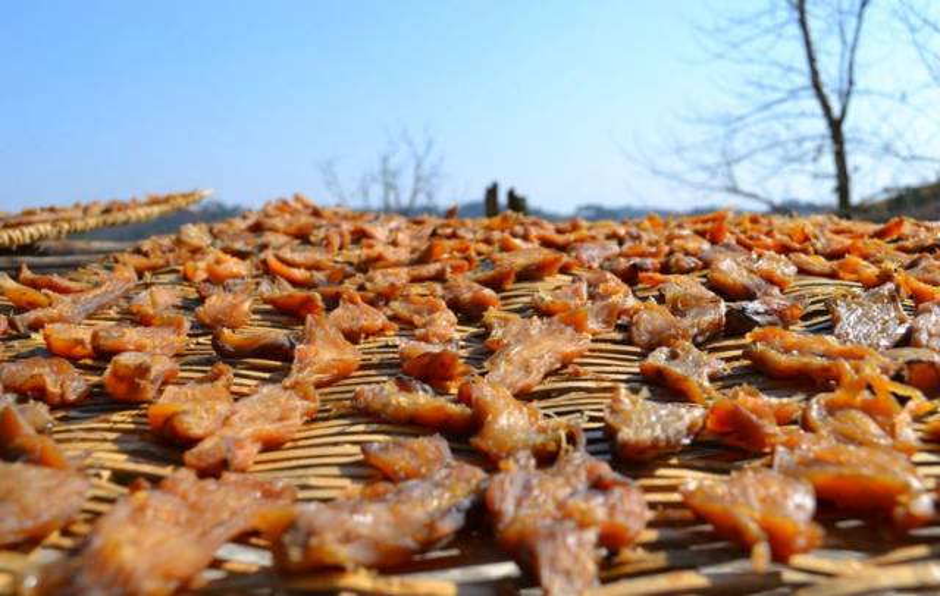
Which is at less depth: the surface at (395, 402) or the surface at (403, 505)?

the surface at (403, 505)

The surface at (384, 413) and the translucent dried slice at (381, 523): which of them is farther from the lens?

the surface at (384, 413)

Estimate depth: the surface at (624, 454).

397 mm

Not the pixel distance, the real one: how far is the translucent dried slice at (381, 523) from the surface at (395, 402)?

105 mm

